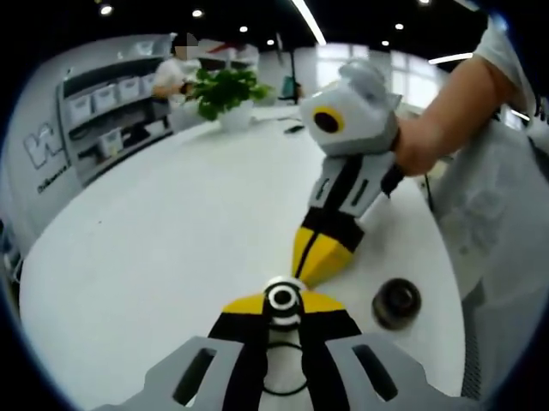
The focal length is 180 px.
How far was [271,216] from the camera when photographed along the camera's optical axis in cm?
22.8

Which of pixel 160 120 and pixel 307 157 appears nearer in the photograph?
pixel 307 157

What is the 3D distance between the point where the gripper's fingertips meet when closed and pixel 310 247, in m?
0.05

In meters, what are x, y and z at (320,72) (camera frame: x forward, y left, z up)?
(3.291, -0.964, 3.219)

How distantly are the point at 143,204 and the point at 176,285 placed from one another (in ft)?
0.75

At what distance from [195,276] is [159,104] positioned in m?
2.90

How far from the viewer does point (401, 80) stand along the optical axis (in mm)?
2712

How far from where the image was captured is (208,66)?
225.4cm

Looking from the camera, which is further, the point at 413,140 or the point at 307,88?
the point at 307,88

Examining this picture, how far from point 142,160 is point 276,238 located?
2.350 ft

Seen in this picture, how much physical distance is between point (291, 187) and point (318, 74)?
4.47 m

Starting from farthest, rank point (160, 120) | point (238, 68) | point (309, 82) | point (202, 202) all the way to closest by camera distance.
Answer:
point (309, 82) > point (238, 68) > point (160, 120) > point (202, 202)

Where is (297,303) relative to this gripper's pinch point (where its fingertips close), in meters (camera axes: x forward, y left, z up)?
(0.001, -0.009, -0.008)

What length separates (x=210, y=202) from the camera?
0.873ft

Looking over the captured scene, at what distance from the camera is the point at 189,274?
161 millimetres

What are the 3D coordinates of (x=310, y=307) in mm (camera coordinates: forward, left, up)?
(87, -17, -52)

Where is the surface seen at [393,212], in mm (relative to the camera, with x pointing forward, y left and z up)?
(213, -155, -4)

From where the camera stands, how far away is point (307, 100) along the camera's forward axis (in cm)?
13.5

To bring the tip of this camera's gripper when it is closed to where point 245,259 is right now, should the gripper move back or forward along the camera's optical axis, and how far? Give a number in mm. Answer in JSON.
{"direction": "forward", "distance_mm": 60}

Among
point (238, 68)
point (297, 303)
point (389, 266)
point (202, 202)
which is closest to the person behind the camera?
point (297, 303)

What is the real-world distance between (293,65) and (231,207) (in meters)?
2.00

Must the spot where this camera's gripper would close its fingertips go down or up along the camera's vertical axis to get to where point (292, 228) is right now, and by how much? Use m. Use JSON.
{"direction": "up", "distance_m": 0.038}

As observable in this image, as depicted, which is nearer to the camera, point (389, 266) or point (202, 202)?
point (389, 266)

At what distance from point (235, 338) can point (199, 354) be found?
0.02 meters

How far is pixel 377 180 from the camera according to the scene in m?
0.12

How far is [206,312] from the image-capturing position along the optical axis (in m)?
0.13

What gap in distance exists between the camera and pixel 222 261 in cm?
17.5
